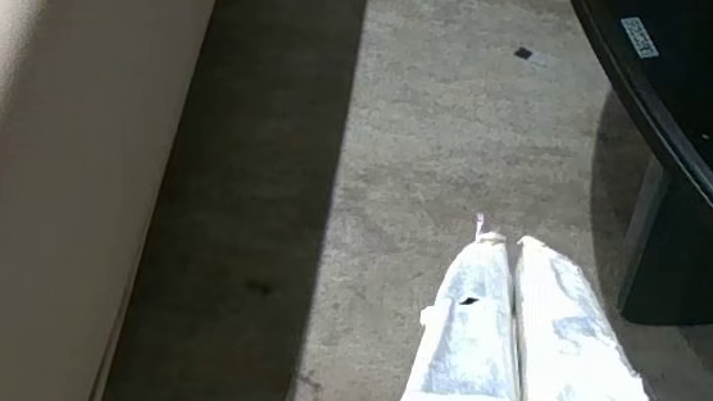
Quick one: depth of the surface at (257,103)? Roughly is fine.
I'd say 929mm.
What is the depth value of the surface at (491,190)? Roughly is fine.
872mm.
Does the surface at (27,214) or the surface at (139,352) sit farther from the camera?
The surface at (139,352) is farther.
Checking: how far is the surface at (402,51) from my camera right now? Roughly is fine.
Close to 981mm.
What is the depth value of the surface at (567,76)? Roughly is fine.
Depth: 968mm.
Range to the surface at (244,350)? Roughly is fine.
That's 761mm.
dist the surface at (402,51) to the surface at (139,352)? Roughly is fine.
Somewhere around 454mm.
